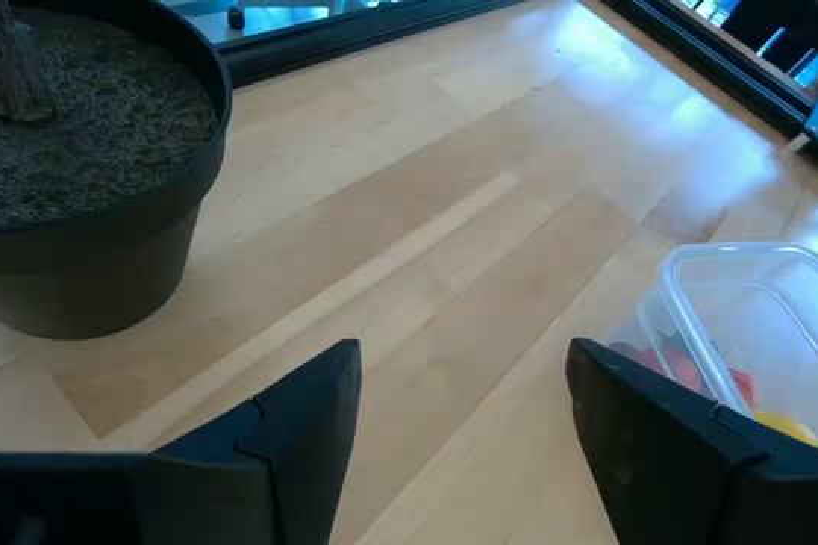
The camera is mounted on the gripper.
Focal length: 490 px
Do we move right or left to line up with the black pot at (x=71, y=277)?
left
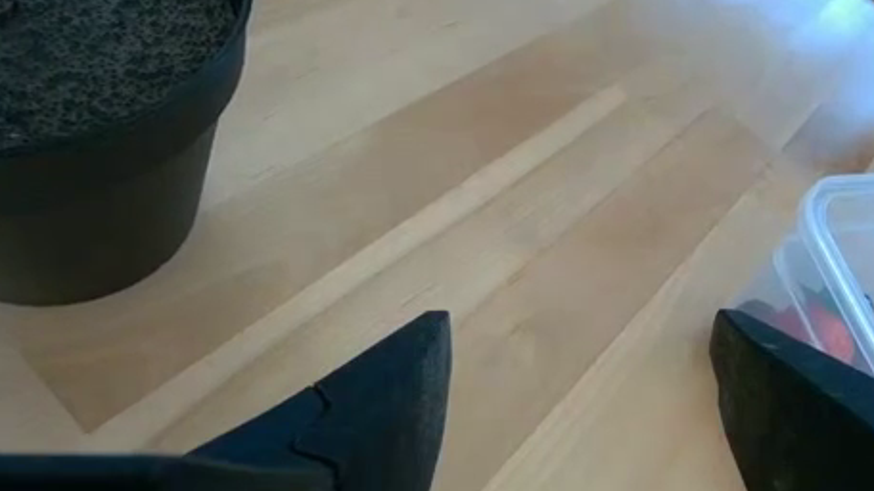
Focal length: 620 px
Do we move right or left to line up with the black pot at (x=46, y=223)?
left
